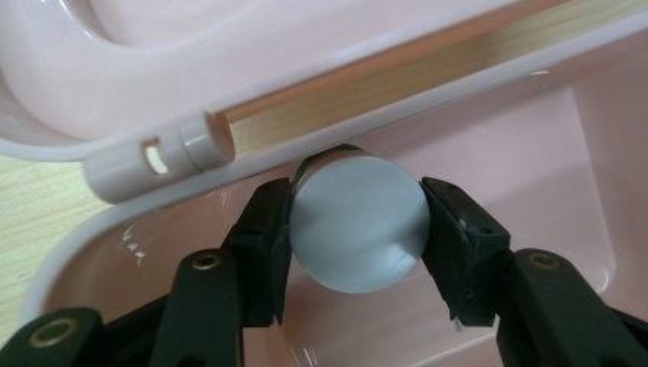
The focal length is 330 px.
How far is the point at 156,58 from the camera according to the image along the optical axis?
70 mm

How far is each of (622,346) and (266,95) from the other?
67mm

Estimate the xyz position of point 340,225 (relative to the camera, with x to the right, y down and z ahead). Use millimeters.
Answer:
(4, 11, 84)

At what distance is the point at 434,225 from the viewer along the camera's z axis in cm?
8.7

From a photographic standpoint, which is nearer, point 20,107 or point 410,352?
point 20,107

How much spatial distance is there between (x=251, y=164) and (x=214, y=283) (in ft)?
0.079

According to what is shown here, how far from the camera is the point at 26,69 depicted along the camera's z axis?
69 millimetres

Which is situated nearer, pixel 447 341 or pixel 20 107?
pixel 20 107

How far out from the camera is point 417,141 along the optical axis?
0.601 feet

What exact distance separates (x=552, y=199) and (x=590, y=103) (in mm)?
56

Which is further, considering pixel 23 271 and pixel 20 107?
pixel 23 271

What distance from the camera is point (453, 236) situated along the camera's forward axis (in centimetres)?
7.7

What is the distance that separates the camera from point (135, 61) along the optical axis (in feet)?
0.231

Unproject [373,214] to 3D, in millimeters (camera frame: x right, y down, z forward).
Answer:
(13, 8, 85)

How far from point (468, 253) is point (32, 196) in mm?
213

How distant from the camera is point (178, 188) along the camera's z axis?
0.053 metres

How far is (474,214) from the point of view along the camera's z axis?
7.8 centimetres

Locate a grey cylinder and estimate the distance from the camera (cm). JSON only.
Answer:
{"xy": [359, 222], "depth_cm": 8.5}
